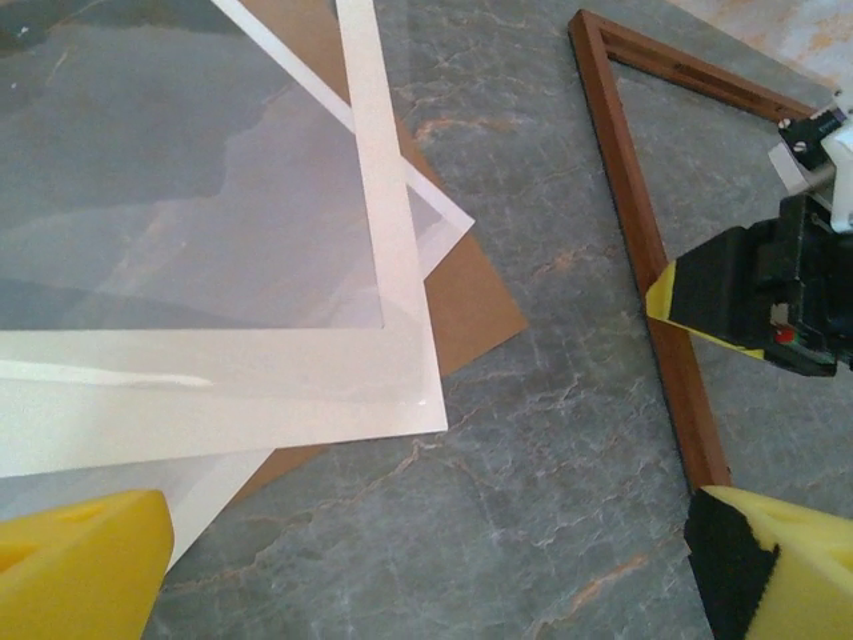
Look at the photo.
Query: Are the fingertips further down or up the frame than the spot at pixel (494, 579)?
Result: up
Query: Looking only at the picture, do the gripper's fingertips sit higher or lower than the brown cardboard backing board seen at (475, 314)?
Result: lower
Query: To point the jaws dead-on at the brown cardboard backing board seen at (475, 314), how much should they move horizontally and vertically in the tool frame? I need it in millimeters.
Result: right: 25 / down: 43
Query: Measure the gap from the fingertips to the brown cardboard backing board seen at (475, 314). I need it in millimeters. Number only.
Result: 184
